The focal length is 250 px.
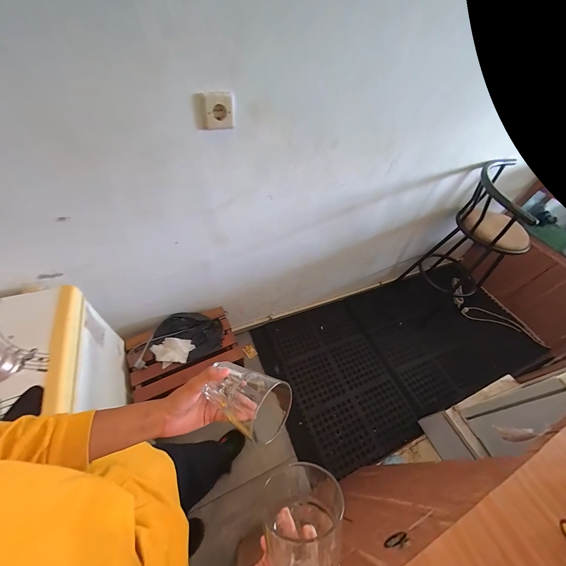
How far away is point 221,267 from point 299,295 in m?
0.60

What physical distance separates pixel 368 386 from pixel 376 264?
2.524ft

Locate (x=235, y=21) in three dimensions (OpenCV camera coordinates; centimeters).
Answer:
(-6.7, -36.9, 34.7)

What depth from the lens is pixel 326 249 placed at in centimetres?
130.1

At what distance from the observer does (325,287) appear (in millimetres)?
1611

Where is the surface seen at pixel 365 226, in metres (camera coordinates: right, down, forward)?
(0.421, -0.291, 1.259)

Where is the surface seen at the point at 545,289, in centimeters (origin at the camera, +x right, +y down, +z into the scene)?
(180.4, 4.3, 168.7)

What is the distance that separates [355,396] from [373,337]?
0.45 meters

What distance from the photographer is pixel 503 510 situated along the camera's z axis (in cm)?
40.3

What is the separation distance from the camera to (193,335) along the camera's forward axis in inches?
45.13

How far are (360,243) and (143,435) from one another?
4.197 feet

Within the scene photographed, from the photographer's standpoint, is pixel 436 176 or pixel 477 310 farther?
pixel 477 310

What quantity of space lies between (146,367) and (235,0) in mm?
1152

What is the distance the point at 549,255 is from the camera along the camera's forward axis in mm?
1555

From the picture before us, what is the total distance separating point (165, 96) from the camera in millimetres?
605

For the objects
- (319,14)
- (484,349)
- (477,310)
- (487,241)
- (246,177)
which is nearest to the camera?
(319,14)

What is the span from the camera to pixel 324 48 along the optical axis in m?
0.56

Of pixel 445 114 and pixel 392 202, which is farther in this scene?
pixel 392 202

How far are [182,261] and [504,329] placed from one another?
7.477 feet

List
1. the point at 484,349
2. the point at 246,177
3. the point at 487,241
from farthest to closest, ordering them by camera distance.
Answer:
the point at 484,349
the point at 487,241
the point at 246,177

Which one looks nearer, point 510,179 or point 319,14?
point 319,14

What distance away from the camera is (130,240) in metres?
0.87

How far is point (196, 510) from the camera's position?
43.44 inches
